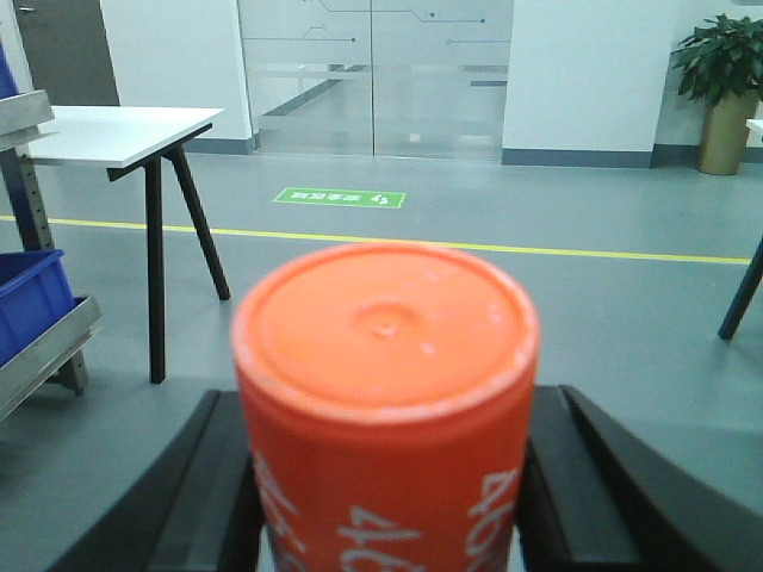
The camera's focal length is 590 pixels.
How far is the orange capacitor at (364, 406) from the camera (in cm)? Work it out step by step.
True size ~ 3.9 cm
Endpoints: (243, 406), (531, 406)
Size in the image = 531 - 243 = 288 px
Distance from the camera = focal length * true size / size in the image = 590 * 3.9 / 288 = 8.0 cm
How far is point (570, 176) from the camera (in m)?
3.700
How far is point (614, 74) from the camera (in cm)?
364.7
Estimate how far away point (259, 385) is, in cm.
7.6
